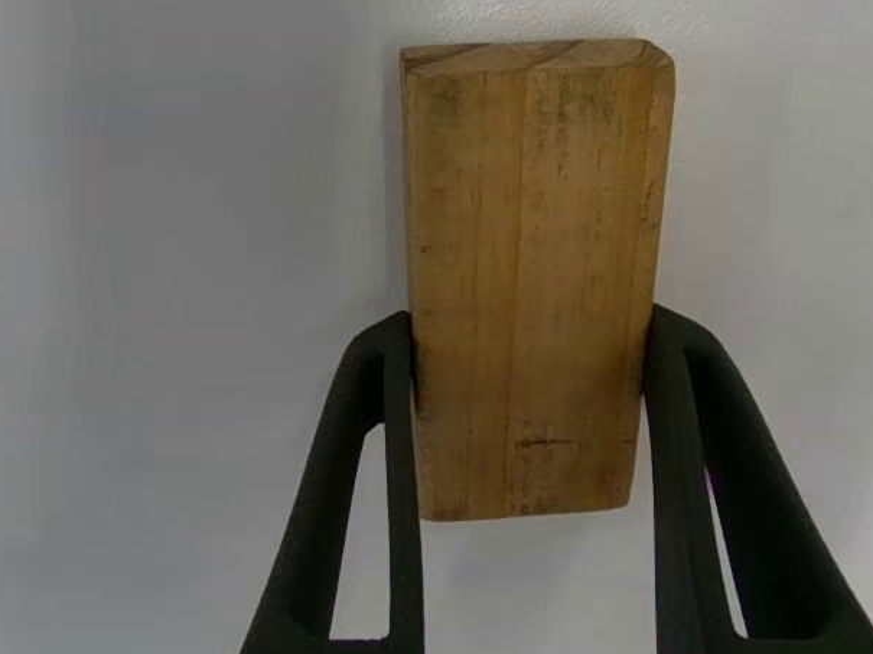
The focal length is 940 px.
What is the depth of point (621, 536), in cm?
17.9
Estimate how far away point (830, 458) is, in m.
0.17
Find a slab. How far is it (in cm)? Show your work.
Pixel: (530, 277)
Opposite edges: (408, 283), (654, 277)
Apparent size = sqrt((654 - 408)^2 + (283 - 277)^2) = 246 px
Physical size: about 3.8 cm
Distance from the camera = focal length * physical size / apparent size = 940 * 3.8 / 246 = 14.5 cm
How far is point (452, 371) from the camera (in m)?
0.15
